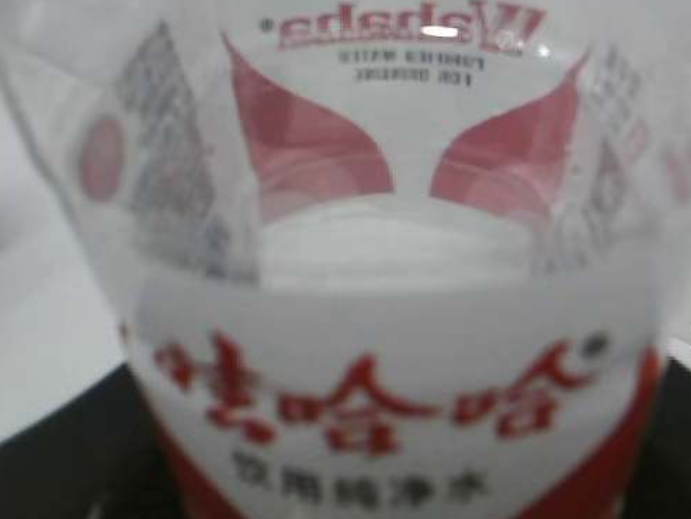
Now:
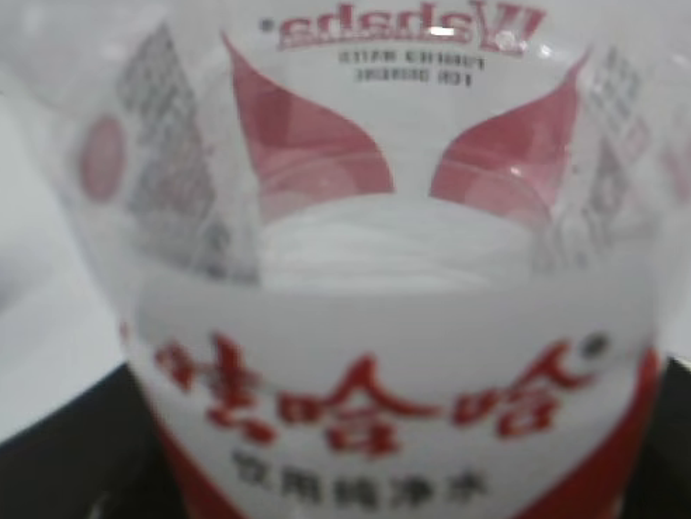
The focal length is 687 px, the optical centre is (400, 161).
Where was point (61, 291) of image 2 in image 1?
[54, 242]
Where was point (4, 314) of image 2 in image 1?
out of view
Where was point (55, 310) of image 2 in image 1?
[48, 260]
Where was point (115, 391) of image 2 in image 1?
on the gripper
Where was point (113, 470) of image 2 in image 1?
on the gripper
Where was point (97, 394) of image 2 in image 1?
on the gripper
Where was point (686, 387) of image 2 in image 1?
on the gripper
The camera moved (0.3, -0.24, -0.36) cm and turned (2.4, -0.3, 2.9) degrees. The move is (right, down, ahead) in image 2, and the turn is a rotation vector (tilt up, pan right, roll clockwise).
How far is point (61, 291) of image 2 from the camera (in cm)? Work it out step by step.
Match in image 1: (54, 242)
Lens distortion: small
With the camera's turn undone = (54, 242) rotated by (-2.4, 0.3, -2.9) degrees = (62, 289)
Disparity in y = 289 - 291 = -2 px, too small to triangulate
Depth by eye ~ 46.8 cm
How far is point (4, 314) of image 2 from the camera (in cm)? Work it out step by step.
Match in image 1: out of view, so can't triangulate
Depth by eye ~ 44.8 cm
